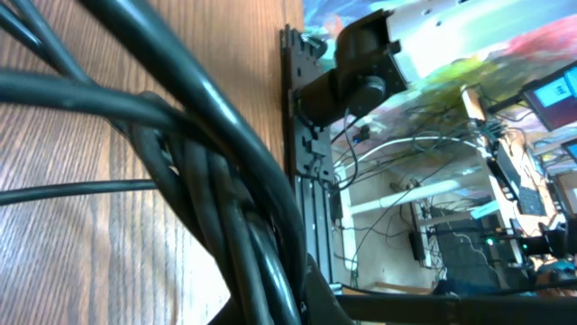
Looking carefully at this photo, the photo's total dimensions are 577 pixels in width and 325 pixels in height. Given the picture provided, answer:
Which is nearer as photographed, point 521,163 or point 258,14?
point 258,14

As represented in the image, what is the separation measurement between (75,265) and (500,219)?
121.9 cm

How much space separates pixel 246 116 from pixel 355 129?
1.34m

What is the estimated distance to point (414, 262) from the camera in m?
2.11

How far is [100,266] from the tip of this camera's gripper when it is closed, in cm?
19.5

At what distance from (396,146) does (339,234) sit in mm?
596

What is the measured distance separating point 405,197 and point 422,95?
50.9 centimetres

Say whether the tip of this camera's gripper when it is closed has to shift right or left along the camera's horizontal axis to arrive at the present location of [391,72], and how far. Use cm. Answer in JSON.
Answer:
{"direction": "right", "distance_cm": 10.4}

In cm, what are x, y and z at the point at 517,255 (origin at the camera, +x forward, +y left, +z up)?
(97.6, -76.6, -31.2)

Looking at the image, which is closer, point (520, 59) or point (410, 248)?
point (520, 59)

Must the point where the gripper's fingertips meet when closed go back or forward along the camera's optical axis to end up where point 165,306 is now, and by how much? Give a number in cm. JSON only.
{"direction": "forward", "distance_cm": 14.6}

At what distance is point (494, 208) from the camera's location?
105.1 centimetres

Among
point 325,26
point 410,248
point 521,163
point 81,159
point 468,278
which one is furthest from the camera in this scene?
point 468,278

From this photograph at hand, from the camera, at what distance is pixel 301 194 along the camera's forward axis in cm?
36.2

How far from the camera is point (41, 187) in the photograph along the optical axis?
0.21m

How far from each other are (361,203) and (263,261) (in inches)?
75.60

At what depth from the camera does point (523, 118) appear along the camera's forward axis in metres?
1.45

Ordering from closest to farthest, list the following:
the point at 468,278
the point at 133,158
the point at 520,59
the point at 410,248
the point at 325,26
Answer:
the point at 133,158, the point at 325,26, the point at 520,59, the point at 410,248, the point at 468,278

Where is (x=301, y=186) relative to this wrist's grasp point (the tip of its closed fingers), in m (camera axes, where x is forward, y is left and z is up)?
(0.269, -0.016, 0.005)

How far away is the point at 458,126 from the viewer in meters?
1.20

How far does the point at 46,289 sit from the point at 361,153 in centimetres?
165.3

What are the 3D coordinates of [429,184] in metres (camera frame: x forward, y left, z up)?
(1.428, -0.685, -0.105)

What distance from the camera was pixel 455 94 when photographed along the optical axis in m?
1.37

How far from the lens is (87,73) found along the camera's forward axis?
0.837 ft

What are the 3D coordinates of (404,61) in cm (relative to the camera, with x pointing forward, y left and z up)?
(28.5, -11.2, 9.9)

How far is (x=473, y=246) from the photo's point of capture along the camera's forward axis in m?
2.45

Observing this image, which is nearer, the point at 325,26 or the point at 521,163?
the point at 325,26
